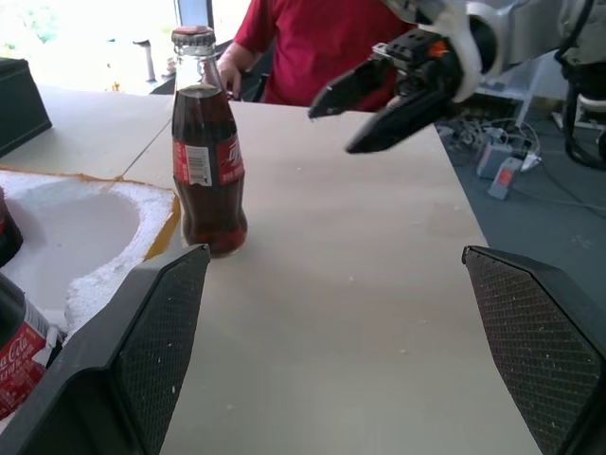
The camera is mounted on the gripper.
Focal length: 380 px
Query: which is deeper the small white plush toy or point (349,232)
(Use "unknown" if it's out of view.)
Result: unknown
